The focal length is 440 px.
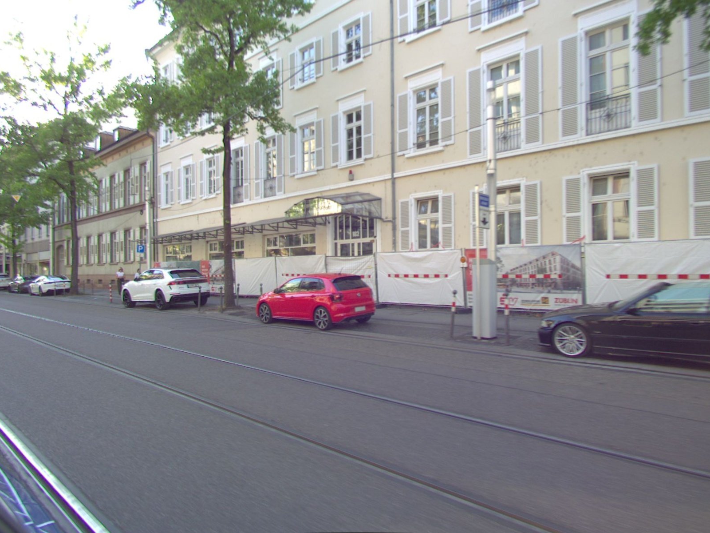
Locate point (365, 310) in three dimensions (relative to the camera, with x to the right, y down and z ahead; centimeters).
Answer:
(29, 115, 1181)

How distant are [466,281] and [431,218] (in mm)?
2959

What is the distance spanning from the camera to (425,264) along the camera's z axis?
14795 mm

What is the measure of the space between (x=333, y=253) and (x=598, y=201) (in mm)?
10475

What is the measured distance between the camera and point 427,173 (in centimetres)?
1575

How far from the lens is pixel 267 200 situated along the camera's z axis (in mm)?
21867

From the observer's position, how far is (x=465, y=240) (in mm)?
14751

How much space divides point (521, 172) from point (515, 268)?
118 inches

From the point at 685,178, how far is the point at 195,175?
955 inches

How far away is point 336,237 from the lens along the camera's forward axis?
756 inches

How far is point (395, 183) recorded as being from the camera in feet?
54.9

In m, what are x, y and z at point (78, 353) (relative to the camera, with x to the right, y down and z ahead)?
(-5.29, 1.62, 8.55)

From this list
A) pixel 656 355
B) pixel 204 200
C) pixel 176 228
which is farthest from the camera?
pixel 176 228

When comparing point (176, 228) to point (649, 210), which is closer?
point (649, 210)

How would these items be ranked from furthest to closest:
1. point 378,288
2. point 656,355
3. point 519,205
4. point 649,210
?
point 378,288
point 519,205
point 649,210
point 656,355

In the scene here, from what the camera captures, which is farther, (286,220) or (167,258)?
(167,258)

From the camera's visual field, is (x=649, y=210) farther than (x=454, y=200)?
No

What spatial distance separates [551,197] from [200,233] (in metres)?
17.8

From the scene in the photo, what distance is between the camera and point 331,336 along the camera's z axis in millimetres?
10857

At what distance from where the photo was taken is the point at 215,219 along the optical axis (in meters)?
25.4

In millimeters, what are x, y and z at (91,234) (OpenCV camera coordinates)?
(-23193, -2735, 39225)

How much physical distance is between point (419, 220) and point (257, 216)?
32.0 ft

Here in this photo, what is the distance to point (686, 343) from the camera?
6650 mm
